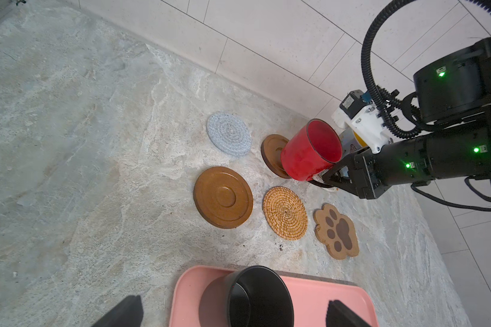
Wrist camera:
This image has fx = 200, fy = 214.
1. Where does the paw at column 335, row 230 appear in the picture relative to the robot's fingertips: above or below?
above
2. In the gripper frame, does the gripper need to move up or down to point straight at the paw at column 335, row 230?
down
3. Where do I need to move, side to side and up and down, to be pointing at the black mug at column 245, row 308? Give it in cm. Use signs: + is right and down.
1.8, 18.7
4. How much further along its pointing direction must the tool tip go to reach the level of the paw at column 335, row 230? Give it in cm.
29.5
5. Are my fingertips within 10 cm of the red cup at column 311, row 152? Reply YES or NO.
NO
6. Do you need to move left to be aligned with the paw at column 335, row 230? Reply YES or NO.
NO
